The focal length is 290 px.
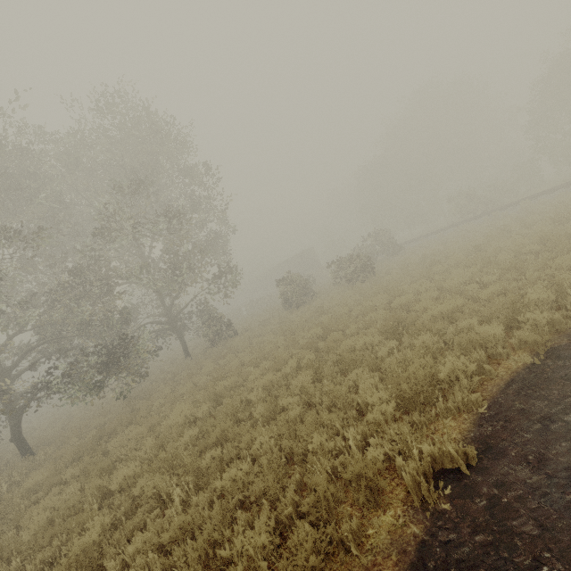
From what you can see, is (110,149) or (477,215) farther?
(477,215)

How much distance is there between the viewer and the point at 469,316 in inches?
282

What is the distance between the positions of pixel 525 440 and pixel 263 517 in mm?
3542

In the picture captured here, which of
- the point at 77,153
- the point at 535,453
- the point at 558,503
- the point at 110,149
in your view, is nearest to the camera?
the point at 558,503

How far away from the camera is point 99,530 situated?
486 cm

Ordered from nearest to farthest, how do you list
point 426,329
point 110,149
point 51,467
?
point 426,329 < point 51,467 < point 110,149

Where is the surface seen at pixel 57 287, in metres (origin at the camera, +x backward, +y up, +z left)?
(-14.30, -0.11, 11.42)

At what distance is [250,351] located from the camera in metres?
15.1

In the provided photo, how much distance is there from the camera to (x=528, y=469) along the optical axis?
3342 millimetres

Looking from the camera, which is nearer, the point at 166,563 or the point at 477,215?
the point at 166,563

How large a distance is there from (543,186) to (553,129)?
5338mm

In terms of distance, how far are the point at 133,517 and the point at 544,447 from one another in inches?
264

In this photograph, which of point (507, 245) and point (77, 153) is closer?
point (507, 245)

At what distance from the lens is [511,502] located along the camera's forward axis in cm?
308

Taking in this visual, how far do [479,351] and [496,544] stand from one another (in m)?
3.24

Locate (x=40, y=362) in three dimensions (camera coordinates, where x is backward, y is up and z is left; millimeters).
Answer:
(-16141, -4363, 13846)

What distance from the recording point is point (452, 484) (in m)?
3.56

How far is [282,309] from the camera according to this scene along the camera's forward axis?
25281 millimetres

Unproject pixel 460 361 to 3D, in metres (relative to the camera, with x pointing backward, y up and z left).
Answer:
(-5.02, -1.34, -3.08)

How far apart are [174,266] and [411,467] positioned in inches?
635

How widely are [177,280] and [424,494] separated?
15839mm
